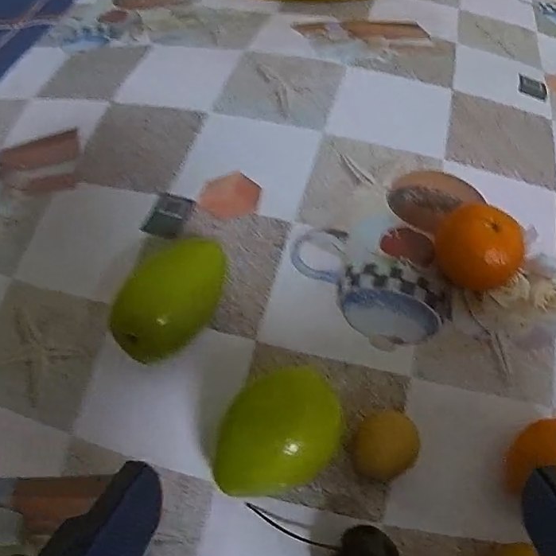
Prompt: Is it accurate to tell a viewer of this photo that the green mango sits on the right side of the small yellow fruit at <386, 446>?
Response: no

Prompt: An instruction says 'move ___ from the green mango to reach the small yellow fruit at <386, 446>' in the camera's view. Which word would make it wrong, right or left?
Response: left

